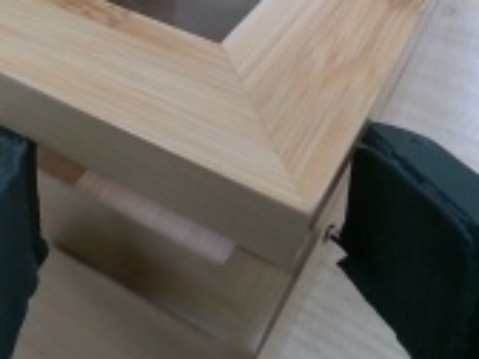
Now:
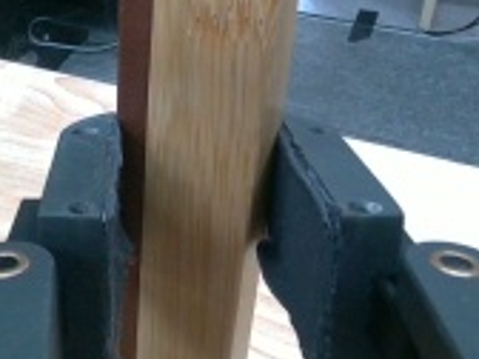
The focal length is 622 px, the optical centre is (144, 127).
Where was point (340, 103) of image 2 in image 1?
out of view
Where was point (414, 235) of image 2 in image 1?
out of view
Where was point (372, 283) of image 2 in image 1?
on the gripper
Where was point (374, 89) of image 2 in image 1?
out of view
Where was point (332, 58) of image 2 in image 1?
out of view
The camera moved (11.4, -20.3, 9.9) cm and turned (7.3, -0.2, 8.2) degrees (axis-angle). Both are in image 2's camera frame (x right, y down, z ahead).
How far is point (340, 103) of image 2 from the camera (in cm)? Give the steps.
In image 1: out of view, so can't triangulate
Estimated depth ≈ 136.7 cm
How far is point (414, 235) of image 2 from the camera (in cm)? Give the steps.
In image 1: out of view, so can't triangulate
Estimated depth ≈ 28.7 cm
